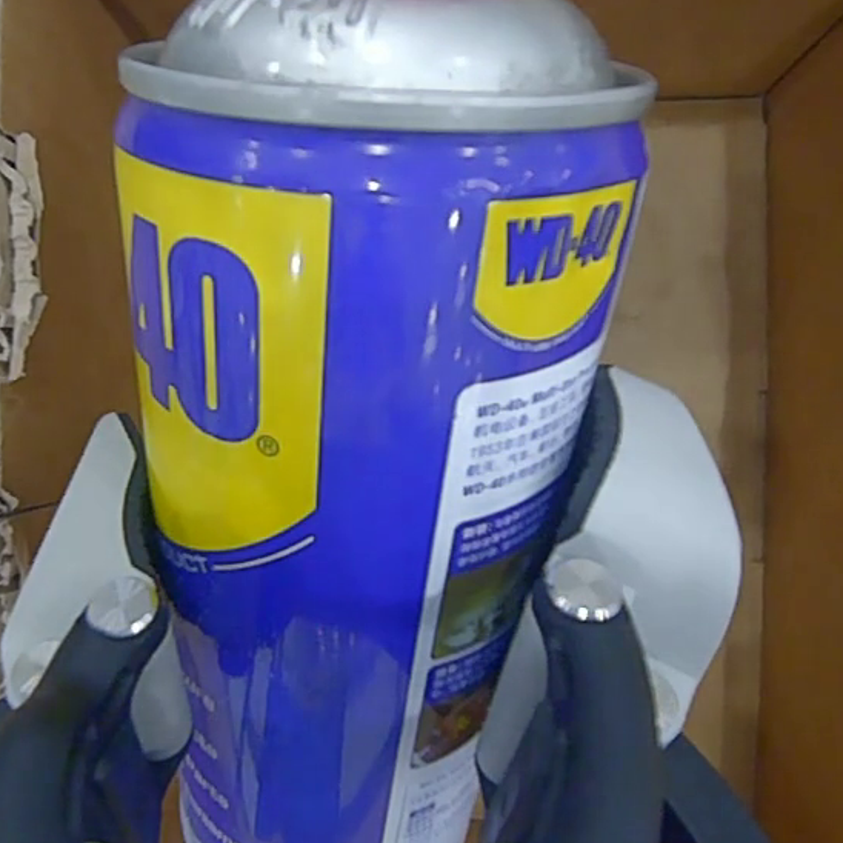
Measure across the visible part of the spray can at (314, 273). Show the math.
Physical span ≈ 5.4 cm
Opposite edges: (128, 273), (622, 273)
Span in pixels = 622 − 128 = 494 px
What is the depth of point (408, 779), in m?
0.105
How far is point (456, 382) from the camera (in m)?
0.075
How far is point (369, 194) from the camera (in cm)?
6.5
